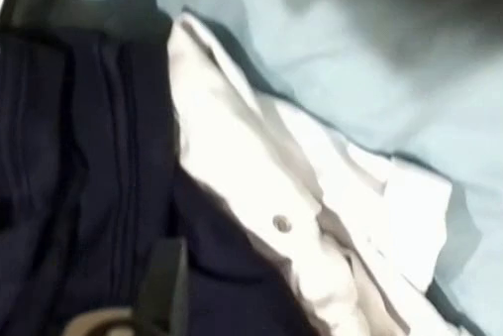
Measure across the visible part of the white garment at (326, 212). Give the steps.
True size ≈ 6.9 cm
Opposite edges: (268, 257), (397, 158)
Size in the image = sqrt((397 - 268)^2 + (257 - 158)^2) = 163 px
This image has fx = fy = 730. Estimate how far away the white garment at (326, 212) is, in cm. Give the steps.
Depth = focal length * true size / size in the image = 730 * 6.9 / 163 = 30.9 cm
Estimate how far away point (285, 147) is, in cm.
31.1
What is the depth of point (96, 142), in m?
0.286
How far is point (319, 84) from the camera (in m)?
0.312
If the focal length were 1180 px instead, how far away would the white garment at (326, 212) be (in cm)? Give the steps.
Depth = focal length * true size / size in the image = 1180 * 6.9 / 163 = 50.0 cm
